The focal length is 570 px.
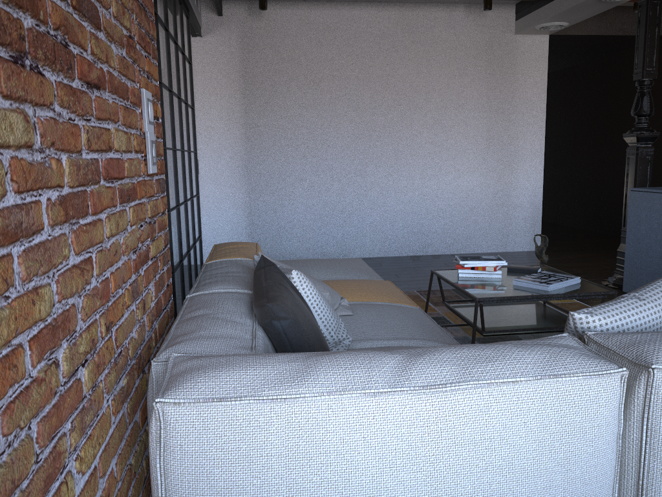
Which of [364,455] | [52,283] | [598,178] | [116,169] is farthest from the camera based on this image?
[598,178]

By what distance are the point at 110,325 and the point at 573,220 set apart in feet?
28.2

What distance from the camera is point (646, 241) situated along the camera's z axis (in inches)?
169

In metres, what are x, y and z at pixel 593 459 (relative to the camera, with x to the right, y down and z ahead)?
(0.57, 0.45, 1.25)

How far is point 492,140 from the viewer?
21.2 ft

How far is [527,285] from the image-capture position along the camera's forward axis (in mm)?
3085

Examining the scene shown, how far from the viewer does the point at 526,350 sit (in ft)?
4.36

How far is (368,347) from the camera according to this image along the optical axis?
7.22ft

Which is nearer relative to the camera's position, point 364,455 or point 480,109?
point 364,455

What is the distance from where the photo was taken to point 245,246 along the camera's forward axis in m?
3.19

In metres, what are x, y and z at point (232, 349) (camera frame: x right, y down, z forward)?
(-0.25, 0.25, 1.45)

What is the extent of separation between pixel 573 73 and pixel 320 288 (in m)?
7.75

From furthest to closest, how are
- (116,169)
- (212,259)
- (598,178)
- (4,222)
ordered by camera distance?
(598,178), (212,259), (116,169), (4,222)

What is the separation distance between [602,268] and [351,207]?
263 cm

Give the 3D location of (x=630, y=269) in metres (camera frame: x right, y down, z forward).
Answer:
(2.35, 0.14, 4.49)

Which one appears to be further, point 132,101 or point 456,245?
point 456,245

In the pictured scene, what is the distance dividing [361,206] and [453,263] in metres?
1.19

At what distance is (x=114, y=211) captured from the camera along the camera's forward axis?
1379 millimetres

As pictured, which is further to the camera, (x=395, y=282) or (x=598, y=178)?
(x=598, y=178)

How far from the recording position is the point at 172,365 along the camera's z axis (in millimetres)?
1299

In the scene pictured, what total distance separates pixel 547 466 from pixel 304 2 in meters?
5.69

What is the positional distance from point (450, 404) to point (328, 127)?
17.3 feet

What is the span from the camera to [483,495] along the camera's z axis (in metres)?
1.20
